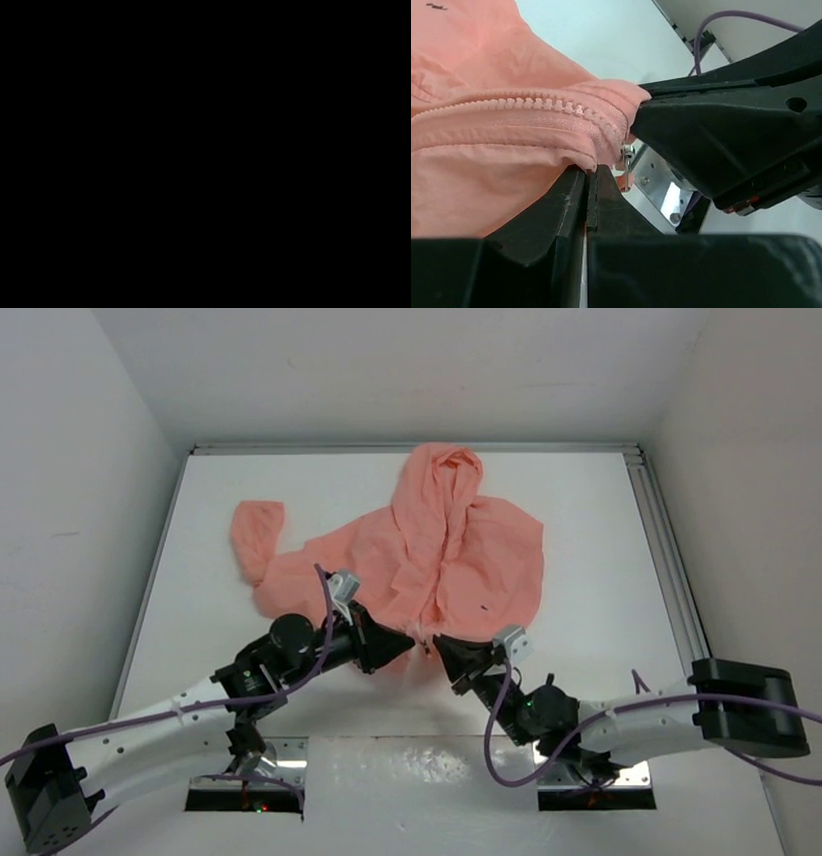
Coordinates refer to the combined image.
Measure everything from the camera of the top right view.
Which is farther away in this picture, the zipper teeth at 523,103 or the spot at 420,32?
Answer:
spot at 420,32
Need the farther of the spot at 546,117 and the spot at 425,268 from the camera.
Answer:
spot at 546,117
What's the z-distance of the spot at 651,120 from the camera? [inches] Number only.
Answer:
7
